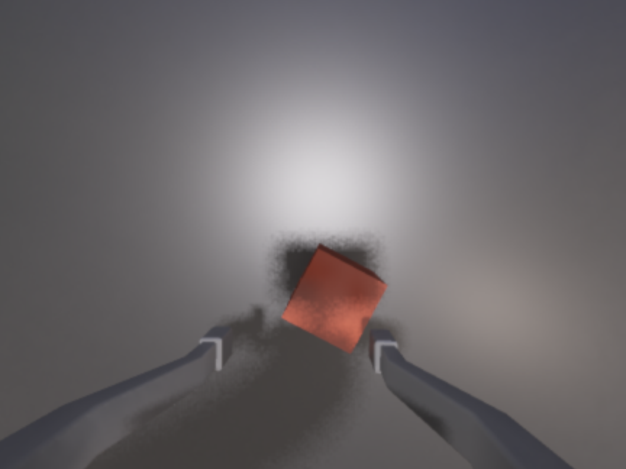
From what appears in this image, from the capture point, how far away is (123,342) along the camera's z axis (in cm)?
23.8

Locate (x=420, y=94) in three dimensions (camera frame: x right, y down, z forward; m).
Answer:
(0.089, -0.114, 0.220)

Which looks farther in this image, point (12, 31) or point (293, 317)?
point (12, 31)

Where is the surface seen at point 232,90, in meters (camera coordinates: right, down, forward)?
(-0.066, -0.118, 0.225)

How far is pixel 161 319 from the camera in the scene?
23.5cm

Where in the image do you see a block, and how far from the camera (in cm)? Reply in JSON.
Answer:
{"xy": [335, 298], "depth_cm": 17.8}

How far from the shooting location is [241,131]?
226mm

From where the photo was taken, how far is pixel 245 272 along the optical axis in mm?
231

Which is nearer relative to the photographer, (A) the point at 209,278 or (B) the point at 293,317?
(B) the point at 293,317

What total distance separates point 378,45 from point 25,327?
37.8 centimetres

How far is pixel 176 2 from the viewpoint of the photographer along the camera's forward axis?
224 mm

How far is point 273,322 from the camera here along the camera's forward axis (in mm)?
232

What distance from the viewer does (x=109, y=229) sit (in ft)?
0.767

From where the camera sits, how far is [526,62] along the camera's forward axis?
0.215 metres

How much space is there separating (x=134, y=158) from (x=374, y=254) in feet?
0.705

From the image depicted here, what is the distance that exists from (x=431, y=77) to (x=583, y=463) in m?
0.351

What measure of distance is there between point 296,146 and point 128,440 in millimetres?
289
